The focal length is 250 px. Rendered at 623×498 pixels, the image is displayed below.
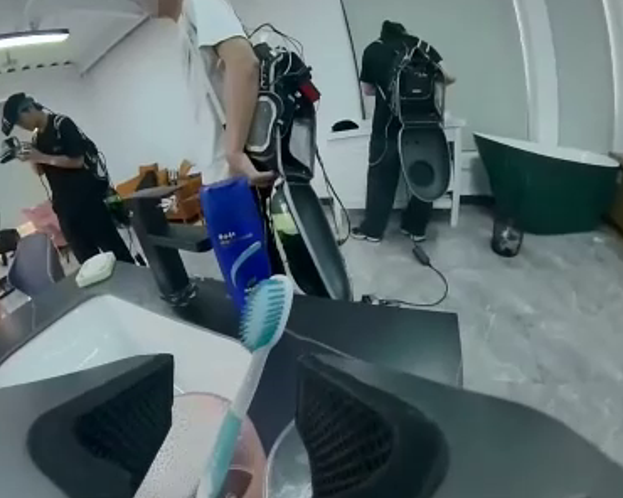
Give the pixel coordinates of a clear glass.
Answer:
(292, 485)

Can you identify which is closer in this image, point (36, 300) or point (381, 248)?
point (36, 300)

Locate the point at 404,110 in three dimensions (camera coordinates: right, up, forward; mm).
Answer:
(582, 790, 1400)

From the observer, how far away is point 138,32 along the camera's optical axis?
82.48 inches

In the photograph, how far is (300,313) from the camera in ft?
1.063

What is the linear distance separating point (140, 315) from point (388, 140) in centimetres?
163.8

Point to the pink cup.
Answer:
(184, 475)

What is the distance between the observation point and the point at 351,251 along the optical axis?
6.095 feet

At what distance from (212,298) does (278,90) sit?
61.2cm

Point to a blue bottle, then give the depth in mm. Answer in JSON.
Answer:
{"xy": [239, 238], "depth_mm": 246}

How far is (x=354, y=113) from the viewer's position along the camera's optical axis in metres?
2.255

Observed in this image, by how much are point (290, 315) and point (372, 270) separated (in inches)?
54.72

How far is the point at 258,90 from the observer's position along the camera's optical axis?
596 mm

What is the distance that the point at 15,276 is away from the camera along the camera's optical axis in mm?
700

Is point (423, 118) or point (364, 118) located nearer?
point (423, 118)

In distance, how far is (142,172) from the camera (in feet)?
9.993

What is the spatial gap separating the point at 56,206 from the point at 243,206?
6.249 ft

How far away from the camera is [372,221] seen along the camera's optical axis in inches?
74.17

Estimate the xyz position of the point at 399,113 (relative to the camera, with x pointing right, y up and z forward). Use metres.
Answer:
(0.539, 0.755, 1.377)

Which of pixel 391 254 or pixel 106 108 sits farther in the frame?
pixel 106 108
